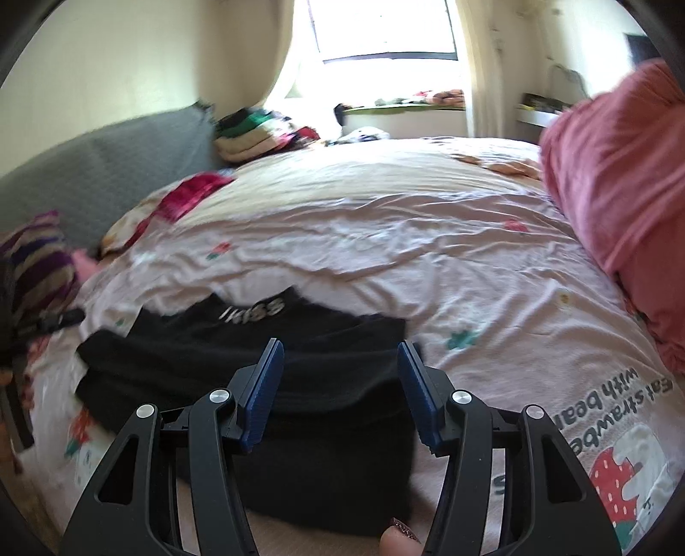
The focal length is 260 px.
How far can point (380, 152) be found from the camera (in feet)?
3.66

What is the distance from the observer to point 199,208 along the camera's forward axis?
0.92m

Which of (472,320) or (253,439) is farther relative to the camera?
(472,320)

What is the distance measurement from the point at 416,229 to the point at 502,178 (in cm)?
45.9

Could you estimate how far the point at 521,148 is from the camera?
3.203 feet

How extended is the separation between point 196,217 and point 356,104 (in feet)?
7.82

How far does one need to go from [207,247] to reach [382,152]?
89.3cm

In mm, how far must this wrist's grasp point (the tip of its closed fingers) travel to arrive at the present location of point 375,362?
105

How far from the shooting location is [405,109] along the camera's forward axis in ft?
7.28

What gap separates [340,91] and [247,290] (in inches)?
117.82

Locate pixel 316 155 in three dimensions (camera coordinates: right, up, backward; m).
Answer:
(-0.132, 0.677, -1.305)

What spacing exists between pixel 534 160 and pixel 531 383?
3.217 ft

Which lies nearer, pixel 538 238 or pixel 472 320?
pixel 472 320

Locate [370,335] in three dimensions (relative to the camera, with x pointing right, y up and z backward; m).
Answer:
(0.030, -0.054, -0.256)

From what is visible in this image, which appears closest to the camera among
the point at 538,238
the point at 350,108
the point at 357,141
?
the point at 538,238

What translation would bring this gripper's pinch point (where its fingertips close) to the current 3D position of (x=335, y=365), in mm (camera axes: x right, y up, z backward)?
(-5, -40, -100)

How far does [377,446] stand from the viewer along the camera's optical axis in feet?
0.54

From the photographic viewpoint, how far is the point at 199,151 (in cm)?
142.6

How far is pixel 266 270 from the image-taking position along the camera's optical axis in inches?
16.80

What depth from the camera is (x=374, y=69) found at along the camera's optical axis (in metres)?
2.42

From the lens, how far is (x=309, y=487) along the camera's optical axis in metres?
0.14

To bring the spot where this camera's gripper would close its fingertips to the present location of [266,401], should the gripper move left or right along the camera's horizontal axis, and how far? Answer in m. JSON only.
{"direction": "left", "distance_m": 0.029}

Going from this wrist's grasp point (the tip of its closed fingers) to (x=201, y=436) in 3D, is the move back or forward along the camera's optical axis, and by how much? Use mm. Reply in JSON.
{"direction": "back", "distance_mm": 75}

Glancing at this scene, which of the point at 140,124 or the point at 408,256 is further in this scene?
the point at 140,124

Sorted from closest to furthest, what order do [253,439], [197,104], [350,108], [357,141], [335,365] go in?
[253,439] → [335,365] → [197,104] → [357,141] → [350,108]

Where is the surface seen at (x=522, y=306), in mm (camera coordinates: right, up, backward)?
(212, -30, -252)

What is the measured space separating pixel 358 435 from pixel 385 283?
20.7cm
